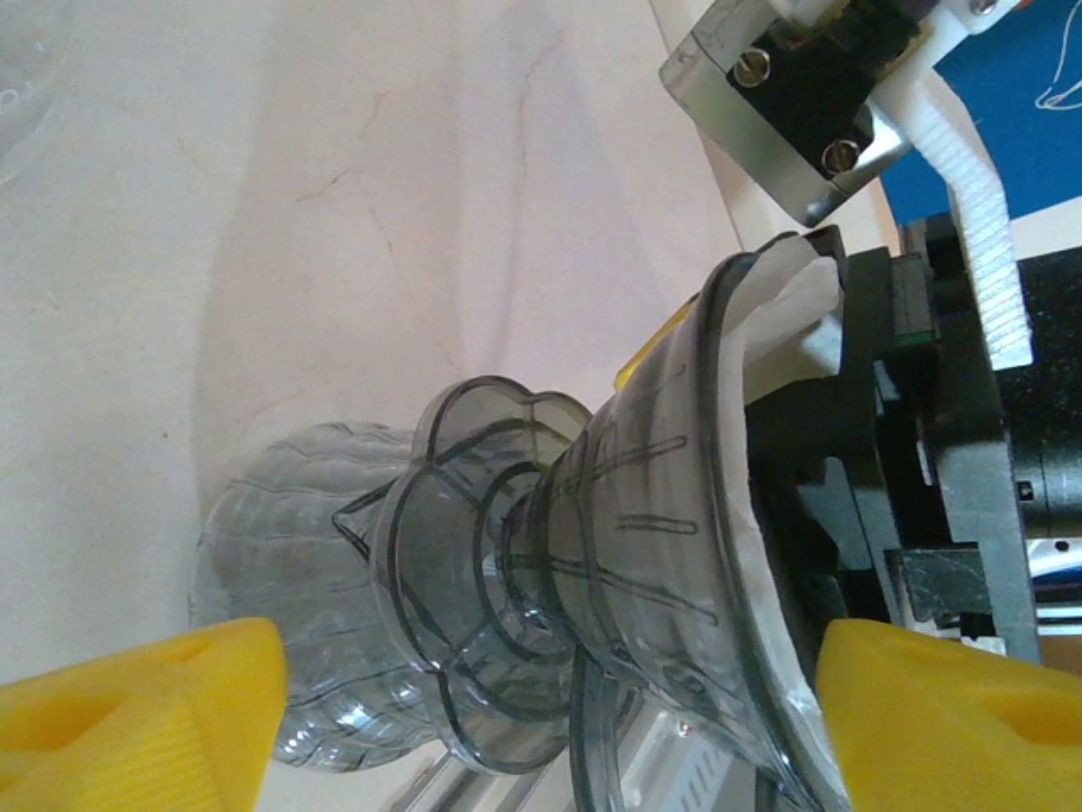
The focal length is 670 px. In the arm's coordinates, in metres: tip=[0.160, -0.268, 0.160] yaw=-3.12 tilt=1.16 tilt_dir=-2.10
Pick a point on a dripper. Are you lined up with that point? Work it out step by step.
Dripper: at (658, 506)
Where the gripper would land if lowered straight down: (140, 686)
Gap right in the picture ≈ 0.005 m
Gap up in the picture ≈ 0.020 m
Picture right, in the arm's axes = (cos(yaw), sin(yaw)) = (cos(-3.12), sin(-3.12)) = (-1.000, -0.022)
Picture up, in the arm's axes = (-sin(yaw), cos(yaw)) = (0.022, -1.000)
Move = gap right · picture right + gap up · picture up = 0.005 · (-1.000, -0.022) + 0.020 · (0.022, -1.000) = (-0.005, -0.020) m
New position = tip + move = (0.160, -0.268) + (-0.005, -0.020) = (0.155, -0.288) m
Length of the move = √((-0.005)² + (-0.020)²) = 0.021 m
Lined up (within 0.02 m)? 0.021 ≥ 0.02, so no
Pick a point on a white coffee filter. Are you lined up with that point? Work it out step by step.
White coffee filter: at (788, 298)
Where the gripper would land if lowered straight down: (140, 686)
Gap right in the picture ≈ 0.028 m
Gap up in the picture ≈ 0.060 m
Picture right, in the arm's axes = (cos(yaw), sin(yaw)) = (cos(-3.12), sin(-3.12)) = (-1.000, -0.022)
Picture up, in the arm's axes = (-sin(yaw), cos(yaw)) = (0.022, -1.000)
Move = gap right · picture right + gap up · picture up = 0.028 · (-1.000, -0.022) + 0.060 · (0.022, -1.000) = (-0.027, -0.061) m
New position = tip + move = (0.160, -0.268) + (-0.027, -0.061) = (0.133, -0.329) m
Length of the move = √((-0.027)² + (-0.061)²) = 0.067 m
Lined up (within 0.02 m)? 0.067 ≥ 0.02, so no
